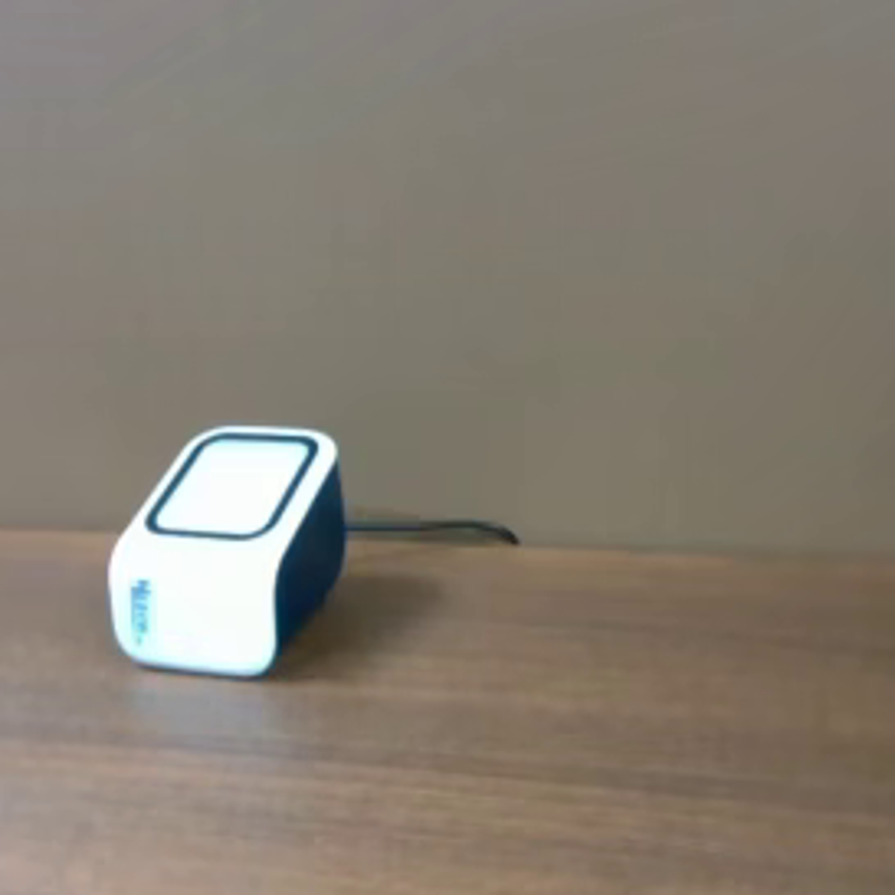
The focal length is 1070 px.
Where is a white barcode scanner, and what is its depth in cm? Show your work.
Position in the image: (231, 545)
Edges: (113, 550), (342, 550)
Size in pixels = 342 − 113 = 229 px
True size ≈ 11.2 cm
Depth = focal length × true size ÷ size in pixels = 1070 × 11.2 ÷ 229 = 52.3 cm
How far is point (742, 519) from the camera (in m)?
0.61
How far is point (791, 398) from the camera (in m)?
0.58
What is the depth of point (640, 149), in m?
0.53
